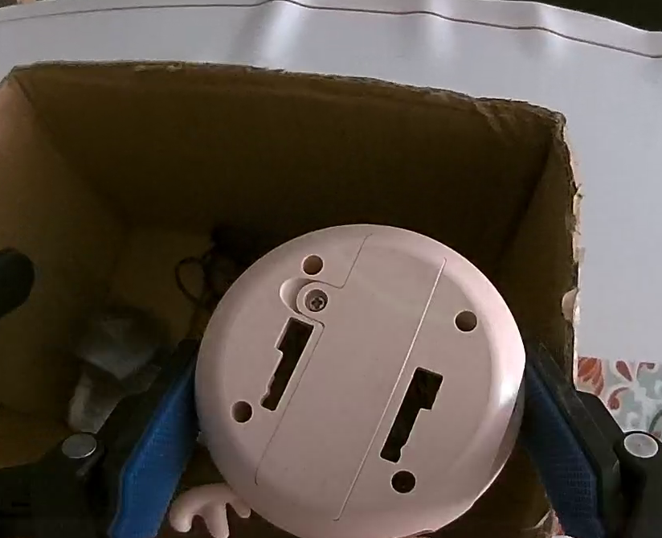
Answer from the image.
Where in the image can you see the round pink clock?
(360, 371)

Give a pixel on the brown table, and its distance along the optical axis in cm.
No brown table in view, so I can't say.

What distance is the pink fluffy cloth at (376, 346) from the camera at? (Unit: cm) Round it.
I don't see any pink fluffy cloth in this image.

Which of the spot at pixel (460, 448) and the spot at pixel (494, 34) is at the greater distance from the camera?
The spot at pixel (494, 34) is farther.

